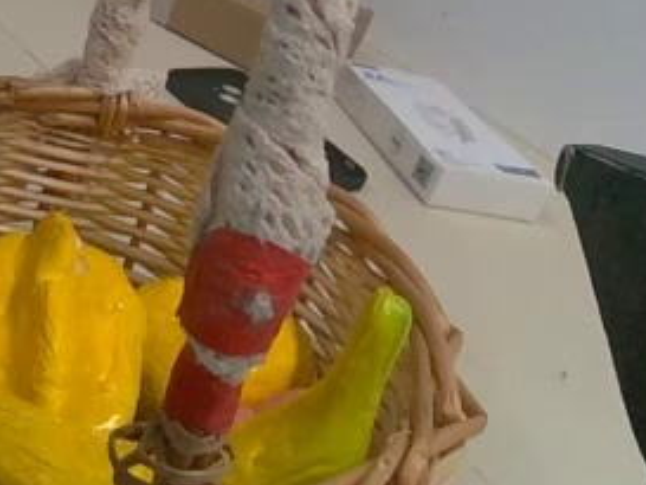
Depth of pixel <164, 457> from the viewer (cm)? 15.2
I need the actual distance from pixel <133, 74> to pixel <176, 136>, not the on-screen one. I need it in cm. 2.7
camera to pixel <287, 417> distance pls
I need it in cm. 22.2
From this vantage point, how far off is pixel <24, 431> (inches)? 8.7
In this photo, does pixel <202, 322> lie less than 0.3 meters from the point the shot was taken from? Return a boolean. True
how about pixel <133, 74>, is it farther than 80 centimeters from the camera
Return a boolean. False
